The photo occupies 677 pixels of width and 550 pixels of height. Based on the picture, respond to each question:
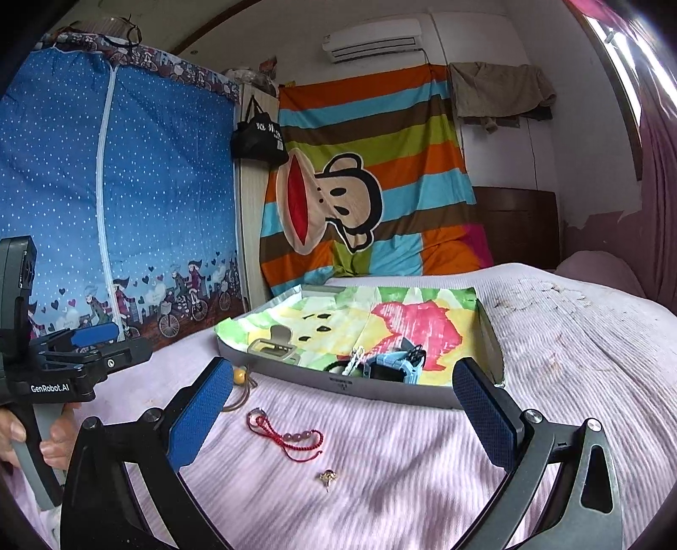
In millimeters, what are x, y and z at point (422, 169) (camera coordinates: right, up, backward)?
(497, 702, -1411)

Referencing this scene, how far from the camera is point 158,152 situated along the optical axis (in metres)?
0.732

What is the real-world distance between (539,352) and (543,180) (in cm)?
166.6

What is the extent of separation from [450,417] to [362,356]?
0.144 metres

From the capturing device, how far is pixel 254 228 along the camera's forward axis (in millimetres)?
1448

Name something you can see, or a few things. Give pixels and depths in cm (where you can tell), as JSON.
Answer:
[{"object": "red string bracelet", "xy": [292, 440]}, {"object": "silver ring", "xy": [256, 412]}, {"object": "shallow grey box", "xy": [381, 387], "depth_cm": 23.1}, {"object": "small stud", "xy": [328, 478], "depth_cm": 16.1}, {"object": "amber bead", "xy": [240, 376], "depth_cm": 26.1}, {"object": "blue watch", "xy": [395, 367], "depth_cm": 23.6}]

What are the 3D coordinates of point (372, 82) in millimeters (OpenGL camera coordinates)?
(229, 1447, -1432)

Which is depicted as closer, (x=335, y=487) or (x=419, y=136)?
(x=335, y=487)

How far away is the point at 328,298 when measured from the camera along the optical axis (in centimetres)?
50.1

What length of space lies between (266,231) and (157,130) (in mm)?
895

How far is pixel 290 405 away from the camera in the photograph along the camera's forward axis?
23.9 cm

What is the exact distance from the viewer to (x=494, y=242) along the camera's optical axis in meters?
1.408

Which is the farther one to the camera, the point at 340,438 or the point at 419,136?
the point at 419,136

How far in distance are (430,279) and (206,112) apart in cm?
124.9

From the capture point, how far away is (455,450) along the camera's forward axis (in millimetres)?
158

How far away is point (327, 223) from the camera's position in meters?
1.430

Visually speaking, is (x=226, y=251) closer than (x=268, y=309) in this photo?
No

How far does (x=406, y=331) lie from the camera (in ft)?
1.241
